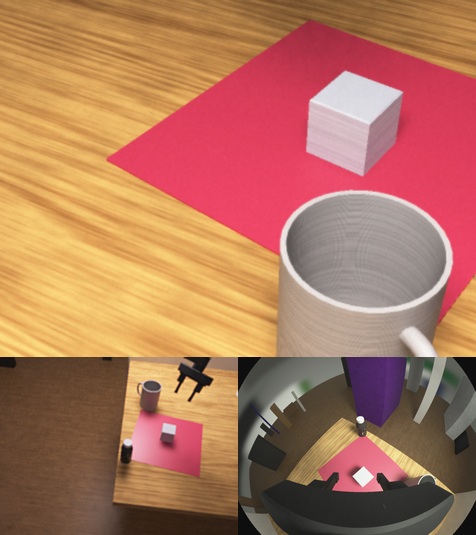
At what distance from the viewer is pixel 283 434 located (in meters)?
1.652

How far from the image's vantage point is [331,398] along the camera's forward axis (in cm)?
197.8

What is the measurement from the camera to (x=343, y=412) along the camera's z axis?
1563mm

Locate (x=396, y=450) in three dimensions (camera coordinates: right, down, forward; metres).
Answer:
(0.181, 0.020, 0.342)

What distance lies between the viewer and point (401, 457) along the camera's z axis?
32.5cm

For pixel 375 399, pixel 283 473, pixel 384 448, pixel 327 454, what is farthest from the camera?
pixel 283 473

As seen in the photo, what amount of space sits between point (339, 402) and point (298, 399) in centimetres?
119.3

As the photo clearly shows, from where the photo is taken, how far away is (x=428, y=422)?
119.5 centimetres

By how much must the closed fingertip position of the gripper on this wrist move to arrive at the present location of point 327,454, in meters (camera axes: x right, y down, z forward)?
(-0.144, -0.005, 0.262)

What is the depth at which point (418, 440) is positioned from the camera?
105.9cm

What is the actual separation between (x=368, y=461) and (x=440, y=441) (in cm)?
171.9

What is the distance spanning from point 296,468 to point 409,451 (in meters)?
1.288

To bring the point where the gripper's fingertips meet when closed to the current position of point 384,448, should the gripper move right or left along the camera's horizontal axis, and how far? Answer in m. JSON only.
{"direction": "right", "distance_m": 0.123}

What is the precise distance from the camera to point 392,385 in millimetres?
739

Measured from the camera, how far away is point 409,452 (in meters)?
1.002

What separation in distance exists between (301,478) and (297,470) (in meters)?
0.063

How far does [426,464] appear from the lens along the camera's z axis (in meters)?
0.870

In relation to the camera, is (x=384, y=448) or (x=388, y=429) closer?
(x=384, y=448)

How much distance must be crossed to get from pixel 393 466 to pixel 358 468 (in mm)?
148

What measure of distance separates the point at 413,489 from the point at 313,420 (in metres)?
1.978

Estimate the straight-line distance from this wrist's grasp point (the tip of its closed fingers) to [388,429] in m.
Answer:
1.263

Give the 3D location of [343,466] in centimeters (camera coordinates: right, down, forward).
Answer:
(-5.8, 8.9, 34.0)

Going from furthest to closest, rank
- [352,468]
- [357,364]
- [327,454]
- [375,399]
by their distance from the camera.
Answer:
[375,399] → [357,364] → [327,454] → [352,468]

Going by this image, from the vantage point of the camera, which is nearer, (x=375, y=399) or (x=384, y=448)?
(x=384, y=448)

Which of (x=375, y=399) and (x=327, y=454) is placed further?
(x=375, y=399)

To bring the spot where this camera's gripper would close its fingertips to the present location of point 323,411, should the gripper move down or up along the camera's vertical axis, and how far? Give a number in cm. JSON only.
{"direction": "up", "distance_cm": 86.4}

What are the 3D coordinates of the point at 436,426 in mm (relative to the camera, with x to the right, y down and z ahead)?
(1714, -419, 1127)
